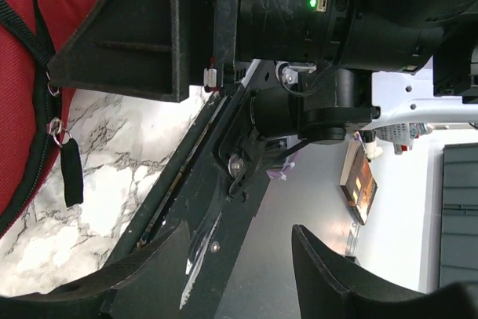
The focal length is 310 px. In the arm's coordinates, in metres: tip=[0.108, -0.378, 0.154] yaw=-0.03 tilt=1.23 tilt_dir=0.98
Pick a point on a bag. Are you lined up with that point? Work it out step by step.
Bag: at (23, 126)
Spot straight below the gripper: (86, 223)
Offset right in the image ≈ -0.050 m
Offset up in the image ≈ 0.059 m
Image right, in the arm's axes = (cos(yaw), sin(yaw)) = (cos(-0.03), sin(-0.03)) = (1.000, -0.030)
Image up, in the arm's axes = (-sin(yaw), cos(yaw)) = (0.030, 1.000)
Move = offset right · image right + offset up · image up = -0.050 · (1.000, -0.030) + 0.059 · (0.030, 1.000) = (-0.048, 0.060) m
New position = tip + move = (0.108, -0.378) + (-0.048, 0.060) = (0.060, -0.318) m
Distance to move = √((-0.048)² + 0.060²) = 0.077 m
Lined up (within 0.02 m)? 0.077 ≥ 0.02, so no
